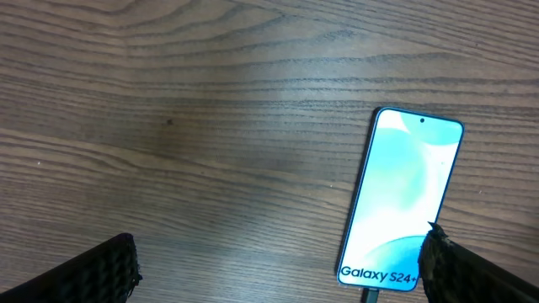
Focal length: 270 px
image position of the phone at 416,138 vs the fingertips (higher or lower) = higher
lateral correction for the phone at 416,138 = right
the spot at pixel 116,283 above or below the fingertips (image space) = below
